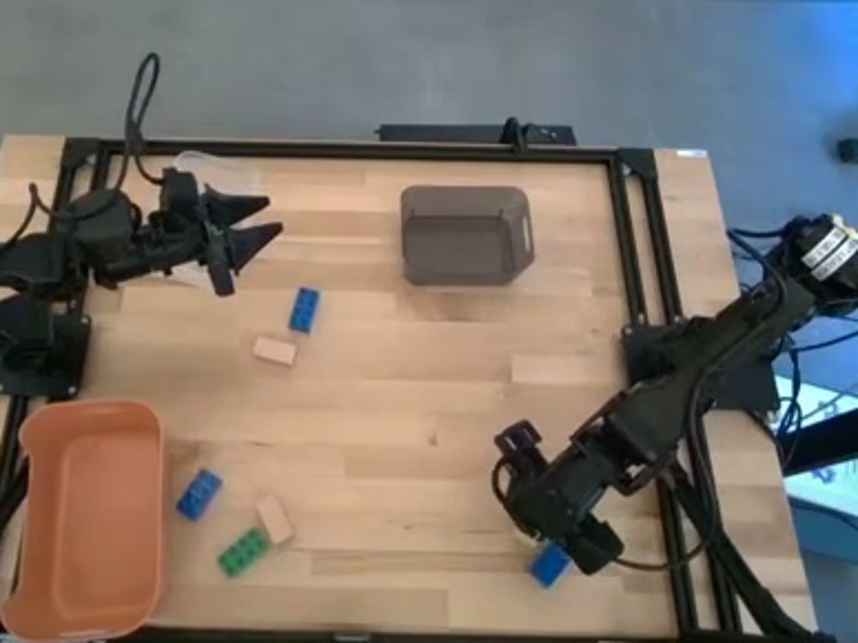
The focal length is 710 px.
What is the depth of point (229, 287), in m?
0.774
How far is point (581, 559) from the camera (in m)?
0.792
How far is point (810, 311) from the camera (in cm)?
64.4
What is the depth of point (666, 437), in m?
0.687
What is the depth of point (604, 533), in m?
0.808
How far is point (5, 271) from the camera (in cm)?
75.4
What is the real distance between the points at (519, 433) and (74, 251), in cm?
56.3
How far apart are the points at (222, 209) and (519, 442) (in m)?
0.459
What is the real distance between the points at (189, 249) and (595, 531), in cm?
56.4
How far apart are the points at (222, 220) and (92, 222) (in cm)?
18.8
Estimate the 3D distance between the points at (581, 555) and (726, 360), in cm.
28.1
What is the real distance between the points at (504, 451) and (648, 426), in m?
0.206
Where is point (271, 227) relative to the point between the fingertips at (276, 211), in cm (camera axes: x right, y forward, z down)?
-0.2, -3.2, 2.0
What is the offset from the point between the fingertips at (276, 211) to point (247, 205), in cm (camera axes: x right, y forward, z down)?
-3.7, 1.5, -0.9
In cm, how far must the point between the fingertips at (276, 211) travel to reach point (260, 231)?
4.8
